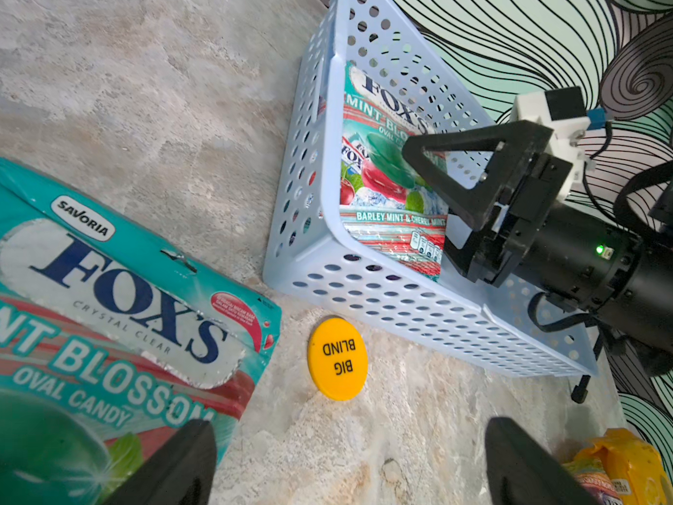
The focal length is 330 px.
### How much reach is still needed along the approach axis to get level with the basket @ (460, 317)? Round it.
0.11m ahead.

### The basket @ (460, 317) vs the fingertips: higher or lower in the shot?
The basket @ (460, 317) is higher in the shot.

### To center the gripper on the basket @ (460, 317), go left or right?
Hmm, right.

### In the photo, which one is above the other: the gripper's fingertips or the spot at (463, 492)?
In the photo, the gripper's fingertips are above the spot at (463, 492).

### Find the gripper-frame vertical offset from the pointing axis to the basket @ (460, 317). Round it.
Shift 0.05m down.

